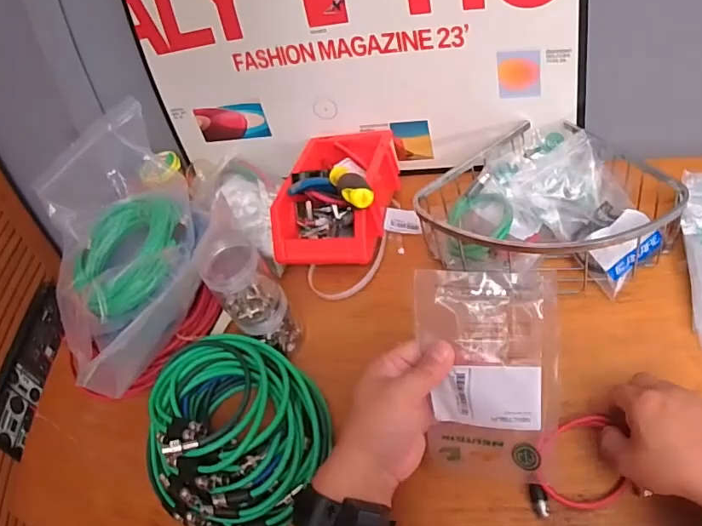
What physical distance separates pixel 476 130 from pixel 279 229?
0.916 feet

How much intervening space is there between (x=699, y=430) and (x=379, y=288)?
0.38m

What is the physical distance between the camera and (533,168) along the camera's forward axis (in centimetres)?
56.2

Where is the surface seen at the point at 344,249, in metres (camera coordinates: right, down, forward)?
(-0.008, -0.015, 0.590)

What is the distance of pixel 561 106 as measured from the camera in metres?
0.58

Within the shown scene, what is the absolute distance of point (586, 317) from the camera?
1.647 feet

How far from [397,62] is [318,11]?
11.6 cm

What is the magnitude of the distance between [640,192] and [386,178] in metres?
0.31

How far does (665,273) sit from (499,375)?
257 mm

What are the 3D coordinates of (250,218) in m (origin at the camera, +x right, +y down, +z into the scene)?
(-0.132, -0.052, 0.672)

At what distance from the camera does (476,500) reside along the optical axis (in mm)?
420

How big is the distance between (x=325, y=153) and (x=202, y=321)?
0.911ft

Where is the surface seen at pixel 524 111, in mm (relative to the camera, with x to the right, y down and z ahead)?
(211, -188, 601)

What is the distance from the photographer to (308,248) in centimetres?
61.4

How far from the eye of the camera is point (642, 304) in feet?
1.60

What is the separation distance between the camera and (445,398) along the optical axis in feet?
1.36

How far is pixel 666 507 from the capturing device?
35.8cm

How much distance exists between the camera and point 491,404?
0.39m
